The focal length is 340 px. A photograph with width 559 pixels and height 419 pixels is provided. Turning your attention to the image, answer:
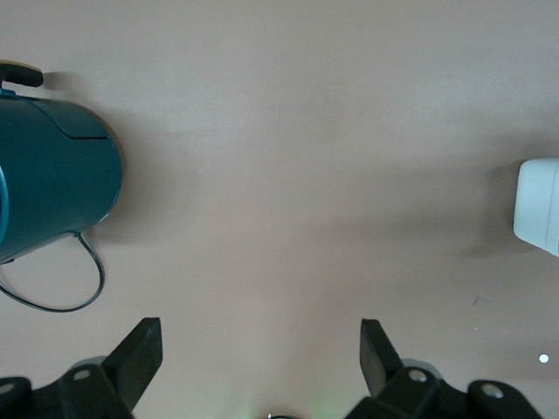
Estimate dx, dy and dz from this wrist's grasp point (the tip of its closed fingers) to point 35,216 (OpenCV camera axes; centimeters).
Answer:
(-29.1, -5.9, 24.5)

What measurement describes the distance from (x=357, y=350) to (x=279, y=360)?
156 millimetres

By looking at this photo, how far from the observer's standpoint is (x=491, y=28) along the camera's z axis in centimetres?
54.3

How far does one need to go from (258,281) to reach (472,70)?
20.55 inches

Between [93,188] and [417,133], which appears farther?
[417,133]

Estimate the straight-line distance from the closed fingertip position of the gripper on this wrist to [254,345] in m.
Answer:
0.550

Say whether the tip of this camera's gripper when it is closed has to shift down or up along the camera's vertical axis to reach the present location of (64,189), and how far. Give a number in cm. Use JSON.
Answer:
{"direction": "up", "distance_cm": 9.4}

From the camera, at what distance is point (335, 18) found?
547 millimetres

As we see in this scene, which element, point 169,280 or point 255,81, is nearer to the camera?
point 255,81

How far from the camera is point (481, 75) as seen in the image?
0.557 metres

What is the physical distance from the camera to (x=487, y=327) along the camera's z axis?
0.650m

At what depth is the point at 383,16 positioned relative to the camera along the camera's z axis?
21.40 inches

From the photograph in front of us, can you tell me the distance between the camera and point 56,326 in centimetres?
68.0

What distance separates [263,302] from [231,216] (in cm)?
17.8

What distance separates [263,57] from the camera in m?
0.562

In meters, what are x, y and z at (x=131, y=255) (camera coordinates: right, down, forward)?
(-0.287, 0.080, 0.643)

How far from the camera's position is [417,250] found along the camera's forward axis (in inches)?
24.50

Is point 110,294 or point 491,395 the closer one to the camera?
point 491,395

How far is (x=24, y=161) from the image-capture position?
15.32 inches

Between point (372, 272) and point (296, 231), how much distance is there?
16.3cm

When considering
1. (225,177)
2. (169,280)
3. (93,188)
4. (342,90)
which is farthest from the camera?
(169,280)

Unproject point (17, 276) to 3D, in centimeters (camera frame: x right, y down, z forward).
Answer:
(-51.9, 12.4, 65.9)

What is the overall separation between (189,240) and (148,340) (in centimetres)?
50.9

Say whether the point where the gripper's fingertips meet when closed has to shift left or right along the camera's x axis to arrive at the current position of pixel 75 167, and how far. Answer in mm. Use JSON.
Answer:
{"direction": "left", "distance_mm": 284}

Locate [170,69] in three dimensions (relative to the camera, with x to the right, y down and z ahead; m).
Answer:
(-0.189, -0.244, 0.571)

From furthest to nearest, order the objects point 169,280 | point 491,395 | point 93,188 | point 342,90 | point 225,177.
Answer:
1. point 169,280
2. point 225,177
3. point 342,90
4. point 93,188
5. point 491,395

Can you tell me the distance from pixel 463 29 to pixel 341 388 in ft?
2.282
